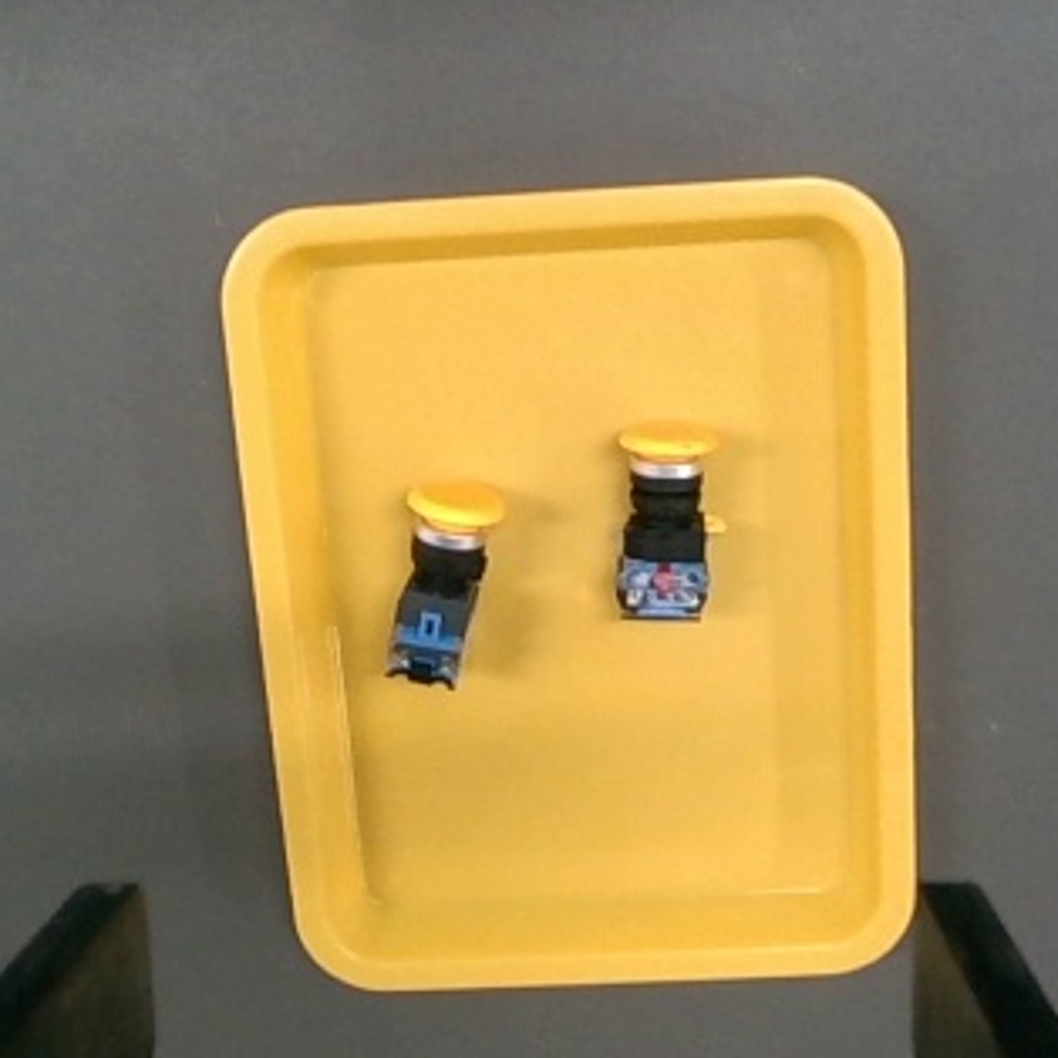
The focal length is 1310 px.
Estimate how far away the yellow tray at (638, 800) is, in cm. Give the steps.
Physical size ≈ 33.3 cm
Opposite edges: (558, 193), (595, 981)
Size in pixels = √((595 − 558)² + (981 − 193)²) = 789 px
Depth = focal length × physical size / size in pixels = 1310 × 33.3 / 789 = 55.3 cm
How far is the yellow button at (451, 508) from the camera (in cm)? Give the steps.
Physical size ≈ 3.8 cm
Opposite edges: (409, 508), (503, 508)
Size in pixels = 503 − 409 = 94 px
Depth = focal length × physical size / size in pixels = 1310 × 3.8 / 94 = 53.0 cm
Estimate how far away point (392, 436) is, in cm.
54.5
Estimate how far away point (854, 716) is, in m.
0.558
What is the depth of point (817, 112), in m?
0.516
